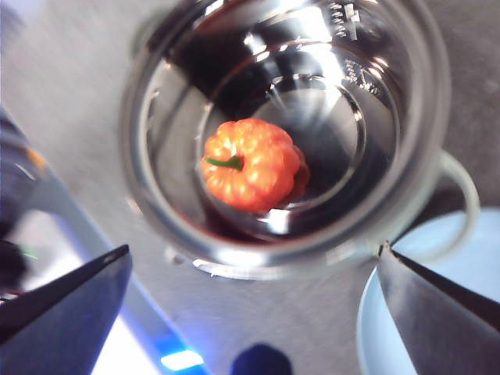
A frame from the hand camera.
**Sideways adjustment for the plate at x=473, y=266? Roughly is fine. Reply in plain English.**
18 centimeters right, roughly.

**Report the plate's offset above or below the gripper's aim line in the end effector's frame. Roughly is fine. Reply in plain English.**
10 centimeters down relative to the gripper axis.

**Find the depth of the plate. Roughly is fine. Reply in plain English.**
The plate sits about 30 centimeters away.

